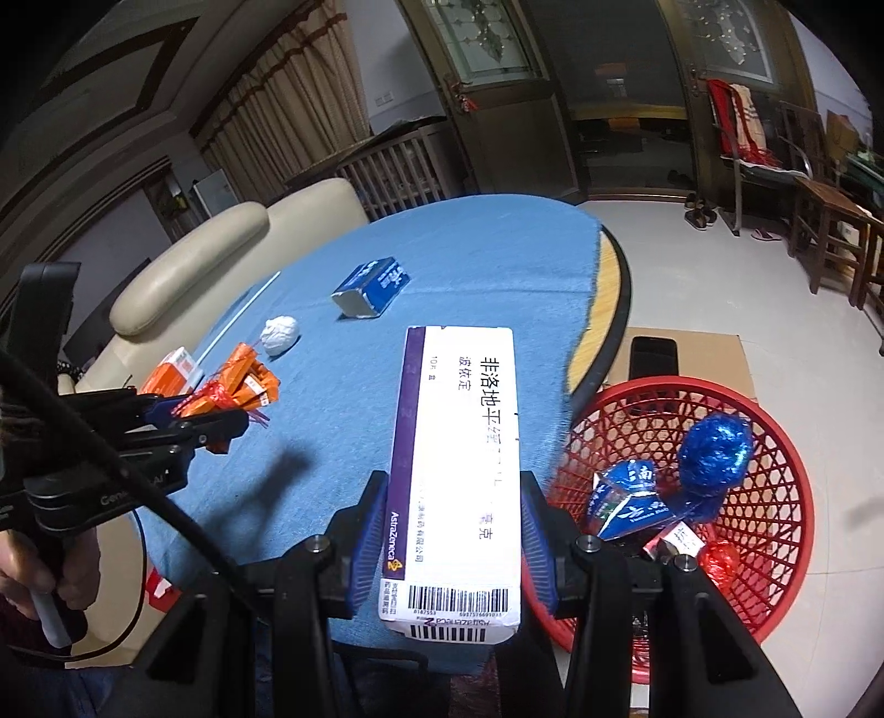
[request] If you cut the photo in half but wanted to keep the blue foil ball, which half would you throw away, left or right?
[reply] Left
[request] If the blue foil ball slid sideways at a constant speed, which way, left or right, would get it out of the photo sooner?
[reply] Right
